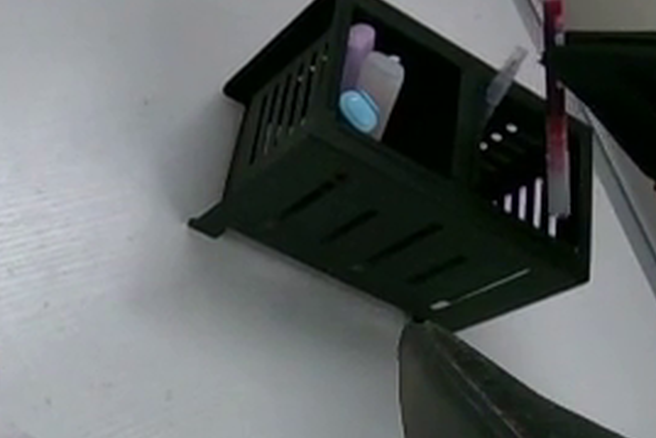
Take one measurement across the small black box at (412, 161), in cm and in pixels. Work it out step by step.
Real size ≈ 23.3 cm
Edge pixels: (225, 86), (589, 232)
Apparent size = √((589 - 225)² + (232 - 86)²) = 392 px
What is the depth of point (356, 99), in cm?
47.3
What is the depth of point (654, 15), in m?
0.785
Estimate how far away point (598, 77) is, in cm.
45.5
